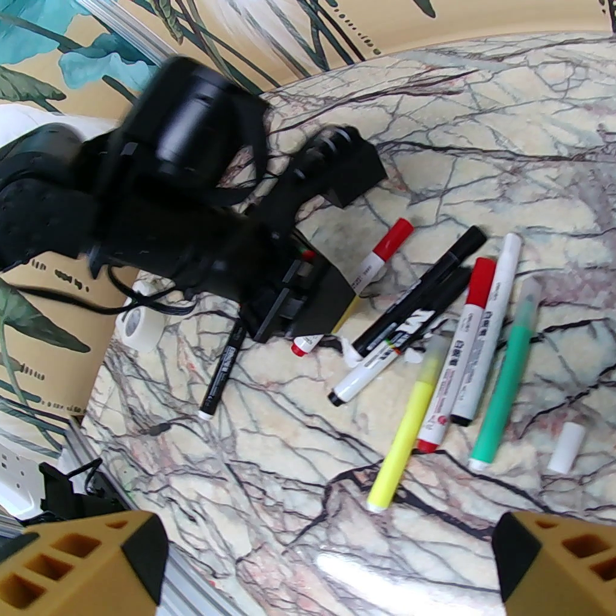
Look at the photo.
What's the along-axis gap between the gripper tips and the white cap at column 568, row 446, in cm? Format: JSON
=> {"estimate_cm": 8.4}
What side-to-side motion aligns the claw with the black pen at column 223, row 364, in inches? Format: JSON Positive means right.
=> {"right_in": -4.5}
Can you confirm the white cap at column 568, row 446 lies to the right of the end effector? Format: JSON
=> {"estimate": true}
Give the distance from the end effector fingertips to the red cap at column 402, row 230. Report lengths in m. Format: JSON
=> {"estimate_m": 0.287}
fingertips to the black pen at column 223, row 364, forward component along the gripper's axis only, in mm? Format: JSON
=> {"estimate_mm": 275}
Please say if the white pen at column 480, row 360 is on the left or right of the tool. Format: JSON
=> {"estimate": "right"}
